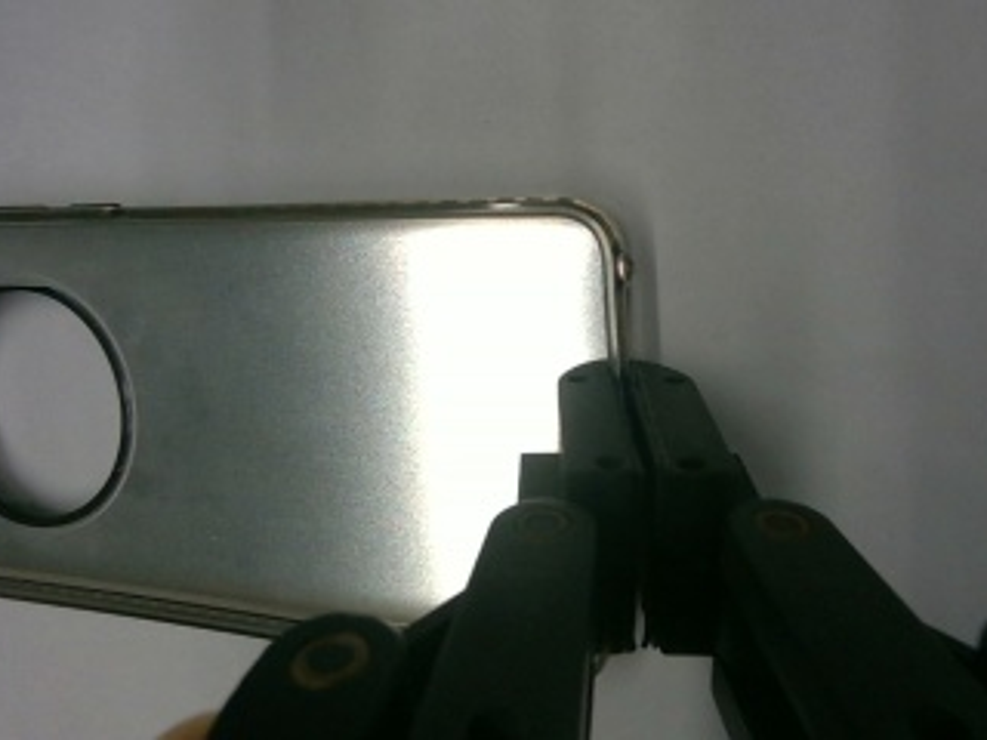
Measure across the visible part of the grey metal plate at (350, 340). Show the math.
Actual span ≈ 8.2 cm
Edge pixels: (263, 209), (271, 626)
Span in the image = √((271 − 263)² + (626 − 209)²) = 417 px
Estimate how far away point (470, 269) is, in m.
0.102
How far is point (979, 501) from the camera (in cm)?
9.9
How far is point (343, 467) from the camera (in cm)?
12.1
